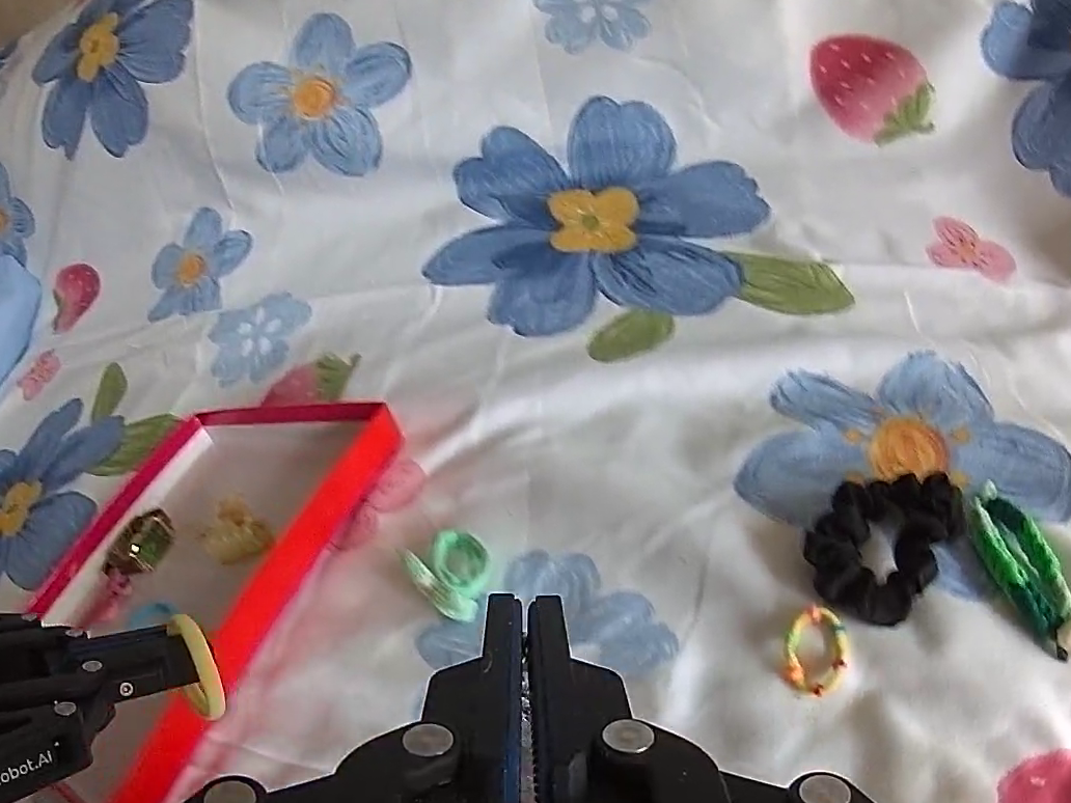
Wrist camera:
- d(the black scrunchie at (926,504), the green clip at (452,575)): 21.0cm.
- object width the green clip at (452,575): 3.4cm.
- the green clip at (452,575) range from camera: 28.9cm.
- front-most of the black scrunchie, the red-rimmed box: The black scrunchie.
